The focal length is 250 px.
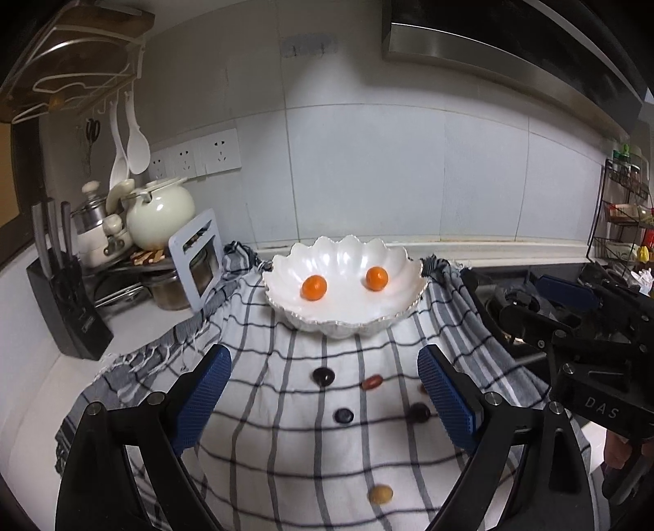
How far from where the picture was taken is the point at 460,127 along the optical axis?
416 millimetres

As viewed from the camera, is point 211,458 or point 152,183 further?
point 152,183

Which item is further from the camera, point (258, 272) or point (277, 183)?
point (258, 272)

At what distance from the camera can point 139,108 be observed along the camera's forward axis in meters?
0.378

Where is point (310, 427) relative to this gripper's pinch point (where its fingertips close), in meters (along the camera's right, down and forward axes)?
(-0.016, 0.142, 0.130)

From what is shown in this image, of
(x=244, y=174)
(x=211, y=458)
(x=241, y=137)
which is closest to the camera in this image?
(x=211, y=458)

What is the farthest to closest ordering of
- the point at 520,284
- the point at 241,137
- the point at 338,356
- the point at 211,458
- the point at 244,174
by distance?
the point at 244,174 → the point at 241,137 → the point at 520,284 → the point at 338,356 → the point at 211,458

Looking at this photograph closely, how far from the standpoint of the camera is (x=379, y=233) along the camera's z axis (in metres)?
0.564

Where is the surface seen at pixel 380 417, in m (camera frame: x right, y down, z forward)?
(0.068, 0.169, 0.265)

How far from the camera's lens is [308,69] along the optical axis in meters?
0.371

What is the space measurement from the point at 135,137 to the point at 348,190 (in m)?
0.472

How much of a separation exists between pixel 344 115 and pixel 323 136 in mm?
62

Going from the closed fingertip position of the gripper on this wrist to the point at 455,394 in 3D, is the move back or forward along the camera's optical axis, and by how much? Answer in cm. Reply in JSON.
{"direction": "back", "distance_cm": 5.6}

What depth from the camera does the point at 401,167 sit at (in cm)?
47.9

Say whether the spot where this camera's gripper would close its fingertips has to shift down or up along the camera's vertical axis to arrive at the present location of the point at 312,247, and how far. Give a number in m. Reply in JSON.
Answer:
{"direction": "up", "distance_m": 0.099}

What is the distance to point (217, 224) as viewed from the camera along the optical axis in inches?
21.88

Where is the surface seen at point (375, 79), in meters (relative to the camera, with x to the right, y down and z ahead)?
(0.102, -0.395, 0.378)

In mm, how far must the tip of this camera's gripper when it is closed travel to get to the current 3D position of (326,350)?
247

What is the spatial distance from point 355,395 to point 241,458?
0.535 feet

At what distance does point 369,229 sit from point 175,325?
45.5 centimetres

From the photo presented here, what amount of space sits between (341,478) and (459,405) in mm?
215

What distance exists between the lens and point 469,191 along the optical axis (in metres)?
0.495

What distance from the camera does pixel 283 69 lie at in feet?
1.214

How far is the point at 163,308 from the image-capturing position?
470mm

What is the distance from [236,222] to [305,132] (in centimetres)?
25.7

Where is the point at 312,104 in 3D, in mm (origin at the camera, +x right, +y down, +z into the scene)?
(-22, -344, 415)

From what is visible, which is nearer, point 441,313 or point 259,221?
point 441,313
